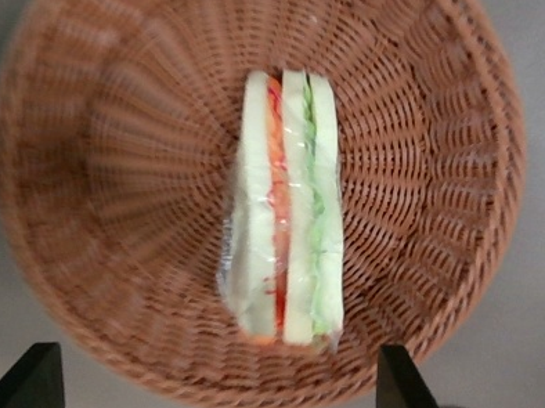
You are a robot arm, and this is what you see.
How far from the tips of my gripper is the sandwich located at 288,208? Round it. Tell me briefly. The sandwich located at 288,208 sits 11 centimeters from the gripper's fingertips.
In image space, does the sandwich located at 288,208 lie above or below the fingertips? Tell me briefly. The sandwich located at 288,208 appears above the fingertips in the image.
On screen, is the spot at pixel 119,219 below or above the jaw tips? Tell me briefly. In the photo, the spot at pixel 119,219 is above the jaw tips.
